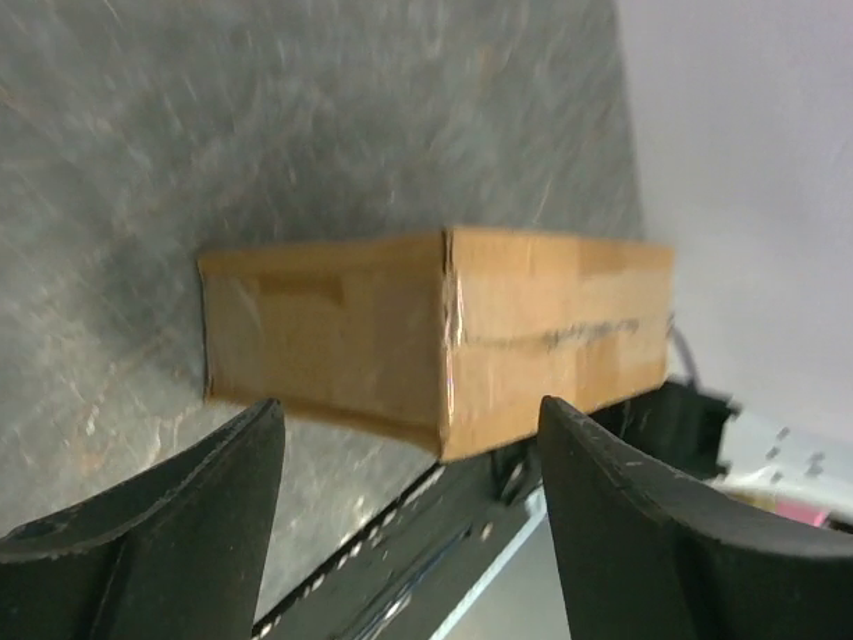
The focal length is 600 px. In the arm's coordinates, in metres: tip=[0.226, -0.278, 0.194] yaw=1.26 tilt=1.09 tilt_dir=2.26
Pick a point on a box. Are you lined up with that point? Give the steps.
Box: at (413, 334)
Spot straight below the gripper: (124, 366)
Offset right in the image ≈ 0.040 m
Offset up in the image ≈ 0.016 m
Image right, in the arm's axes = (cos(yaw), sin(yaw)) = (cos(1.26), sin(1.26)) = (0.306, 0.952)
Image up, in the arm's axes = (-sin(yaw), cos(yaw)) = (-0.952, 0.306)
Move = offset right * image right + offset up * image up = 0.040 * (0.306, 0.952) + 0.016 * (-0.952, 0.306) = (-0.003, 0.043) m
Goal = tip + move = (0.226, -0.278) + (-0.003, 0.043) = (0.223, -0.235) m
Length of the move = sqrt((-0.003)^2 + 0.043^2) = 0.043 m
Lined up (within 0.02 m)? 0.043 >= 0.02, so no
